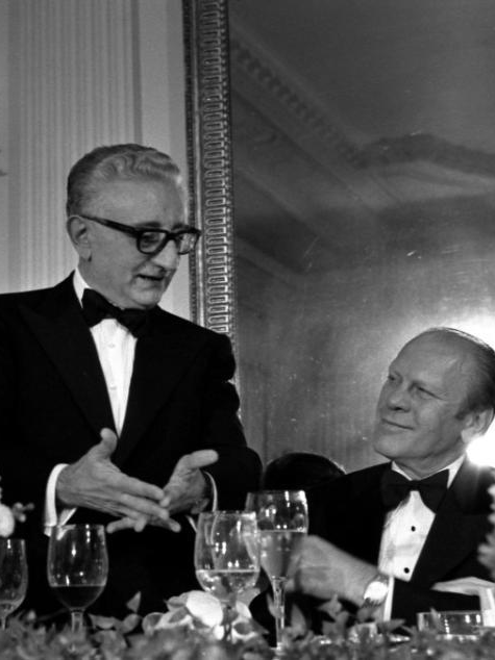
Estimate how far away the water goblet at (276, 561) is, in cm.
195.5
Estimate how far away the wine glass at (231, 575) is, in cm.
189.2
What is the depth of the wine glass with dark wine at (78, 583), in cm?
188.5
